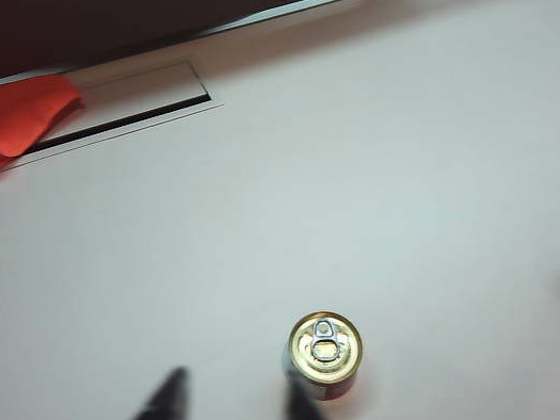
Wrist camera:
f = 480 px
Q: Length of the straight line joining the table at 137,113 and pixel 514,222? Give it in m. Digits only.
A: 0.438
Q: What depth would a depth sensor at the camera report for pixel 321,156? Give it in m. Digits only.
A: 0.535
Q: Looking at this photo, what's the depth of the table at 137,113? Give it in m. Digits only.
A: 0.589
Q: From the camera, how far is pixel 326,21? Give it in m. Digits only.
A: 0.713
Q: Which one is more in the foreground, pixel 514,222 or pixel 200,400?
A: pixel 200,400
